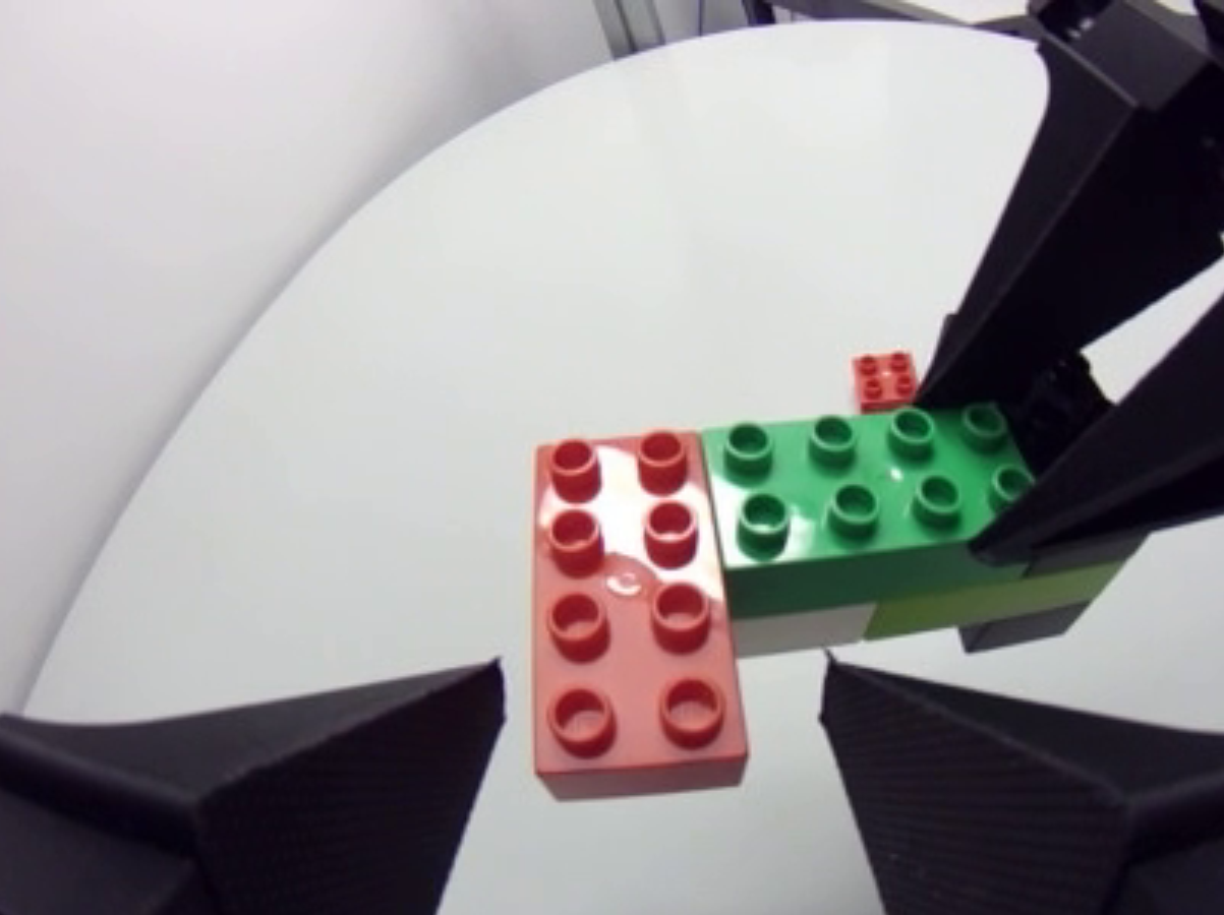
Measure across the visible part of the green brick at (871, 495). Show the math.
Physical span ~ 3.4 cm
Edges: (861, 417), (885, 598)
Span in the image = sqrt((885 - 861)**2 + (598 - 417)**2) = 183 px
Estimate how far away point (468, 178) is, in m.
0.638
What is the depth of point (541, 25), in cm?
90.9
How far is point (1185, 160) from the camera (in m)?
0.085
